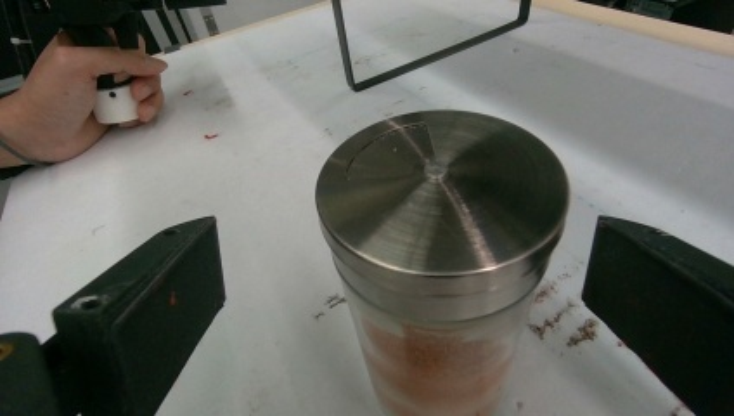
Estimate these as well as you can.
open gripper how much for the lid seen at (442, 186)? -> approx. 1.7 inches
